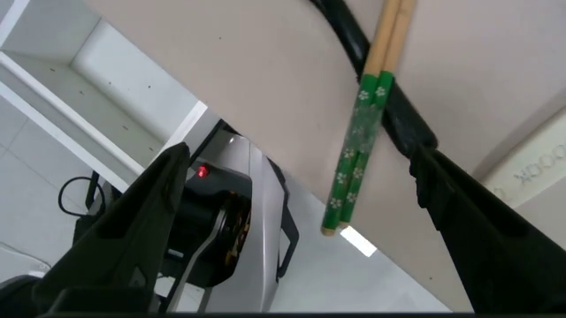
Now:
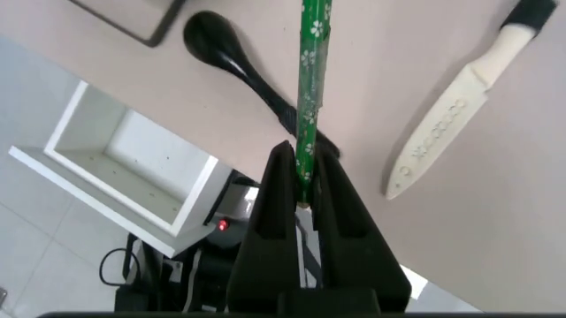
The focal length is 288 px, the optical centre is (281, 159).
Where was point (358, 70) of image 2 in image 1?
[472, 28]
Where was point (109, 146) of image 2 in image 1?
[77, 58]
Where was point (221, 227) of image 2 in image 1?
[200, 173]
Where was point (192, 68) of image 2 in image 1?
out of view
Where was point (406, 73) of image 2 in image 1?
[541, 49]
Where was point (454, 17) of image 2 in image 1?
out of view
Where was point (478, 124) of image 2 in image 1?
out of view
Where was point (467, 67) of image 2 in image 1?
out of view
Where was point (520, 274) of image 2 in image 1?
out of view
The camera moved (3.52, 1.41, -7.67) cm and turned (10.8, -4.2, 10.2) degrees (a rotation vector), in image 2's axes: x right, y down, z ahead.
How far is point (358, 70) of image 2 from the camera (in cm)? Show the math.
Match in image 1: (472, 28)
Lens distortion: small
Without the rotation = (472, 28) rotated by (-10.8, 4.2, -10.2) degrees = (466, 52)
Parallax in x = 466 − 358 = 108 px
Pixels from centre = 466 − 281 = 185 px
Depth = (focal length × move right − pixels from centre × move ahead) ÷ parallax = (288 × 3.52 − 185 × (-7.67)) ÷ 108 = (1013.76 − (-1418.95)) ÷ 108 = 2432.71 ÷ 108 = 22.5 cm
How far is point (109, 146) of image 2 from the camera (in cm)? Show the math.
Match in image 1: (77, 58)
Lens distortion: small
Without the rotation = (77, 58) rotated by (-10.8, 4.2, -10.2) degrees = (105, 151)
Parallax in y = 151 − 146 = 5 px, too small to triangulate
Depth by eye ≈ 69.1 cm
